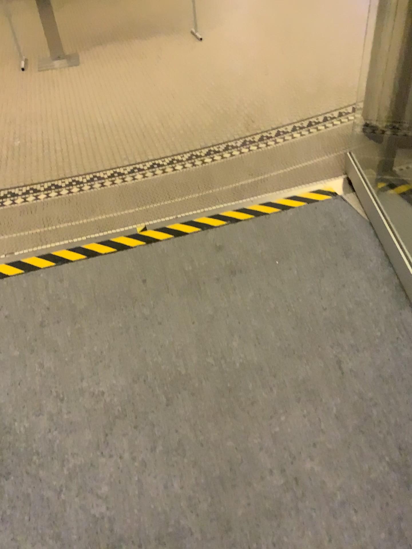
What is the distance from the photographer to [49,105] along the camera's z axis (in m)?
3.79

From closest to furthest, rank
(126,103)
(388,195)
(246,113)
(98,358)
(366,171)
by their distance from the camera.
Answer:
(98,358) → (388,195) → (366,171) → (246,113) → (126,103)

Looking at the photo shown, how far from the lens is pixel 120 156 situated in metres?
2.95

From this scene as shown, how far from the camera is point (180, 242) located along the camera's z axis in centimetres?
220

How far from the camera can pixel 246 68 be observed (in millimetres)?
4160

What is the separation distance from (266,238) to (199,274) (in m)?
0.39

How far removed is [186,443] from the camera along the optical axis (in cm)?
140

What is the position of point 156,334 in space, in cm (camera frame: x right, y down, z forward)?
(-19, 26, 176)

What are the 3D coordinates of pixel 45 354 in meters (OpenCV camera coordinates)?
(-0.61, 0.32, 1.73)

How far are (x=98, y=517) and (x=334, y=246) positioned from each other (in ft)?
4.71

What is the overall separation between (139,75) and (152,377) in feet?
11.4

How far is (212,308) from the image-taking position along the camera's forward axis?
6.04 ft

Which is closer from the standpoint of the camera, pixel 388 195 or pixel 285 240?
pixel 285 240

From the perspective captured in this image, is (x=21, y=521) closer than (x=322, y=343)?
Yes

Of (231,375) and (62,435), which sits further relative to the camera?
(231,375)

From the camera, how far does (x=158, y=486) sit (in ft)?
4.29

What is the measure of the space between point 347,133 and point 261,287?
162 centimetres

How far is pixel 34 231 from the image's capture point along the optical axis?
93.2 inches

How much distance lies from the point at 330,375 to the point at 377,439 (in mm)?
257

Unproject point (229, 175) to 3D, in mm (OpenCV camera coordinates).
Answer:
(144, -543, 2656)

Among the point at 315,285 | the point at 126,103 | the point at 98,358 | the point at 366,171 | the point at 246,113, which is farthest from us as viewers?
the point at 126,103

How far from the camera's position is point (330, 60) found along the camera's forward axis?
13.6 feet

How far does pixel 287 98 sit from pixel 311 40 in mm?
1529
